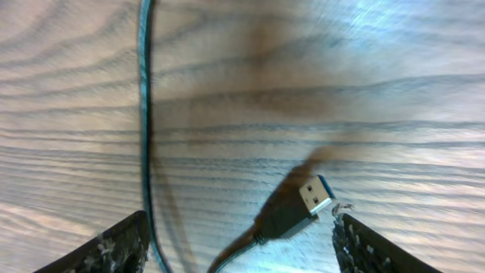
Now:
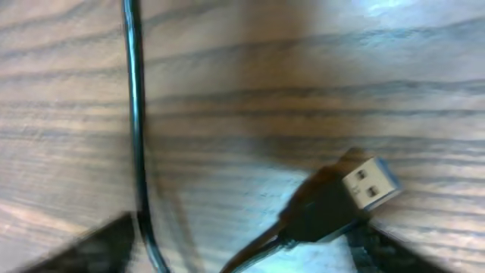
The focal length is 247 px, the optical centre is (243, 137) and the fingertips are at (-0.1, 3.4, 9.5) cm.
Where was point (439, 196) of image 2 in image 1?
[373, 202]
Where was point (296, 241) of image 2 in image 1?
[265, 239]
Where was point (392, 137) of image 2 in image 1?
[335, 160]
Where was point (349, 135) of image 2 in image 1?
[306, 158]
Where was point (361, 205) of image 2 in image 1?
[309, 210]
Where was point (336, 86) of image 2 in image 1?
[295, 123]
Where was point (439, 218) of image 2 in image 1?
[375, 219]
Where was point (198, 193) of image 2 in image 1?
[193, 202]
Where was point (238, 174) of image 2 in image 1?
[224, 187]
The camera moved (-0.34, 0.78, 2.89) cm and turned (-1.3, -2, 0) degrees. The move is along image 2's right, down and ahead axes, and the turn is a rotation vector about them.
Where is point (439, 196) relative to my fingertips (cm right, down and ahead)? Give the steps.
In image 1: (373, 202)
Lens distortion: small
With the camera's turn undone = (373, 202) rotated by (1.3, 2, 0) degrees = (383, 197)
Parallax in x = 383 - 439 = -56 px
Pixels from centre = 383 - 243 = 140 px
Depth = (focal length · move right - pixels from centre · move ahead) / parallax = (247 · (-0.34) - 140 · 2.89) / (-56) = (-83.98 - 404.6) / (-56) = -488.58 / (-56) = 8.7 cm
Right of the camera = (x - centre x) · depth / focal length = (439 - 243) · 8.7 / 247 = 6.9 cm
Down from the camera = (y - centre y) · depth / focal length = (196 - 137) · 8.7 / 247 = 2.1 cm
From the fingertips = (right, down, depth) - fingertips = (6.9, 2.1, 8.7) - (-0.1, 3.4, 9.5) = (7.0, -1.3, -0.8) cm
Between the fingers? no
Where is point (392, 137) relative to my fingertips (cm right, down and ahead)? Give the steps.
In image 1: (335, 160)
Lens distortion: small
With the camera's turn undone = (335, 160) rotated by (1.3, 2, 0) degrees = (345, 155)
Parallax in x = 345 - 392 = -47 px
Pixels from centre = 345 - 243 = 102 px
Depth = (focal length · move right - pixels from centre · move ahead) / parallax = (247 · (-0.34) - 102 · 2.89) / (-47) = (-83.98 - 294.78) / (-47) = -378.76 / (-47) = 8.1 cm
Right of the camera = (x - centre x) · depth / focal length = (392 - 243) · 8.1 / 247 = 4.9 cm
Down from the camera = (y - centre y) · depth / focal length = (137 - 137) · 8.1 / 247 = 0.0 cm
From the fingertips = (right, down, depth) - fingertips = (4.9, 0.0, 8.1) - (-0.1, 3.4, 9.5) = (5.0, -3.4, -1.4) cm
Between the fingers? no
